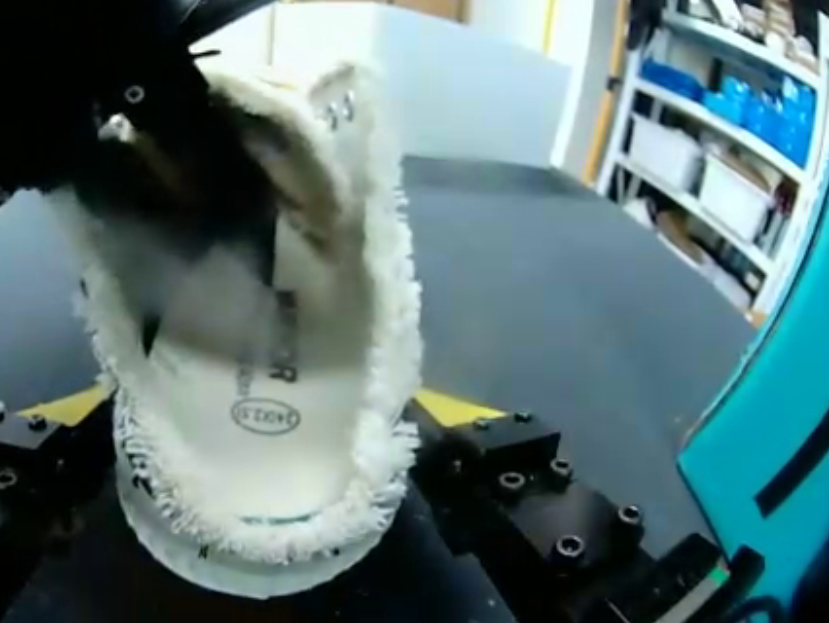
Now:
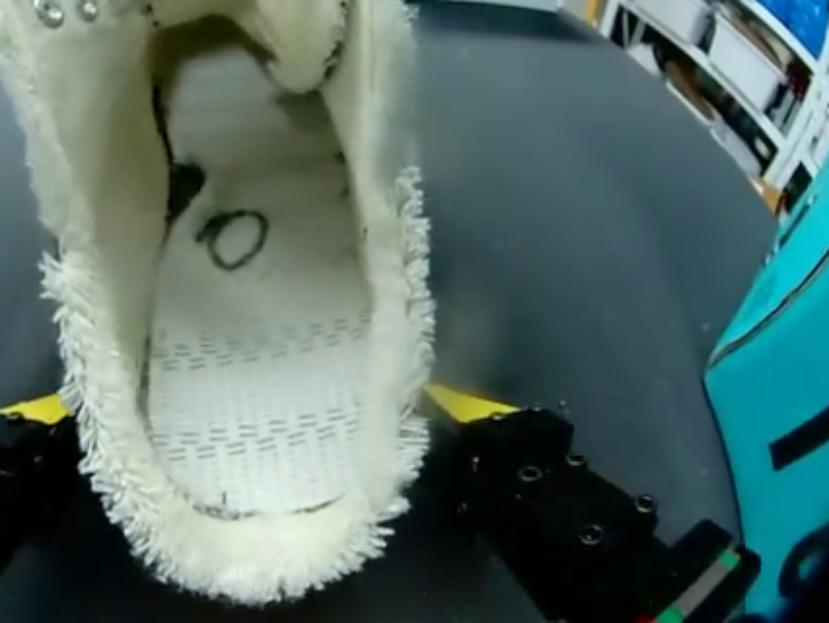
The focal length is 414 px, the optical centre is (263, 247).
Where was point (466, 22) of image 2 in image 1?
[467, 177]
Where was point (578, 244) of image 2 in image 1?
[555, 351]
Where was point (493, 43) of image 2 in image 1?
[489, 195]
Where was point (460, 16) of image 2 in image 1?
[462, 172]
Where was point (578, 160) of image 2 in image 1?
[558, 288]
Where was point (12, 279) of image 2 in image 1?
[42, 319]
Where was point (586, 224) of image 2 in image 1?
[562, 336]
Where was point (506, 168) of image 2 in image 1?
[491, 292]
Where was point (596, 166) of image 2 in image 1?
[574, 292]
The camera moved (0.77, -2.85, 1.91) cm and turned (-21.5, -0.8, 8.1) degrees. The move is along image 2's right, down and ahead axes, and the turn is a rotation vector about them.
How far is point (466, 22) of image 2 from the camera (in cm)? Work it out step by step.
Match in image 1: (467, 177)
Lens distortion: too large to triangulate
Depth by eye ~ 27.6 cm
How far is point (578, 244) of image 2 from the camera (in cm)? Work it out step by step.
Match in image 1: (555, 351)
Lens distortion: too large to triangulate
Depth by eye ~ 13.6 cm
